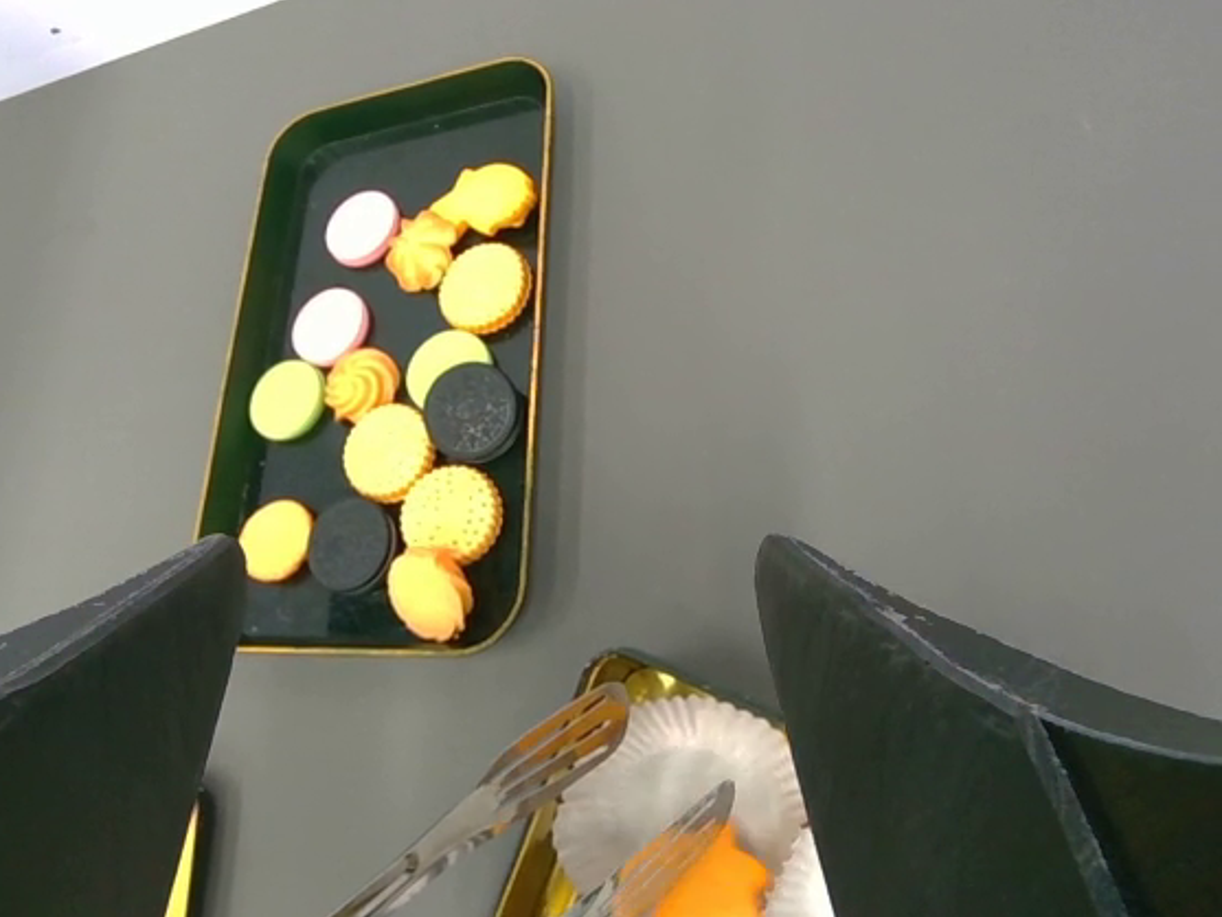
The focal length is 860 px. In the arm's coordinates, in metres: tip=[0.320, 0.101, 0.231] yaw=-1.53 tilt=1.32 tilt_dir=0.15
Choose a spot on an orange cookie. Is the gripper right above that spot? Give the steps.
Orange cookie: at (428, 593)
Where the gripper would land: (704, 692)
Error right in the image: about -0.114 m
Error up in the image: about 0.048 m
Image right, in the arm's axes = (cos(yaw), sin(yaw)) = (cos(-1.53), sin(-1.53)) = (0.041, -0.999)
Image up, in the arm's axes = (-sin(yaw), cos(yaw)) = (0.999, 0.041)
Move = error right * image right + error up * image up = -0.114 * (0.041, -0.999) + 0.048 * (0.999, 0.041) = (0.043, 0.116) m
New position = tip + move = (0.320, 0.101) + (0.043, 0.116) = (0.363, 0.217) m
Distance to move = sqrt(0.043^2 + 0.116^2) = 0.124 m
Lined up (within 0.02 m)? 0.124 >= 0.02, so no
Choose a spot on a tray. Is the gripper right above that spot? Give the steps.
Tray: at (404, 143)
Where the gripper would land: (704, 692)
Error right in the image: about -0.150 m
Error up in the image: about 0.318 m
Image right, in the arm's axes = (cos(yaw), sin(yaw)) = (cos(-1.53), sin(-1.53)) = (0.041, -0.999)
Image up, in the arm's axes = (-sin(yaw), cos(yaw)) = (0.999, 0.041)
Move = error right * image right + error up * image up = -0.150 * (0.041, -0.999) + 0.318 * (0.999, 0.041) = (0.312, 0.163) m
New position = tip + move = (0.320, 0.101) + (0.312, 0.163) = (0.632, 0.264) m
Distance to move = sqrt(0.312^2 + 0.163^2) = 0.352 m
Lined up (within 0.02 m)? 0.352 >= 0.02, so no
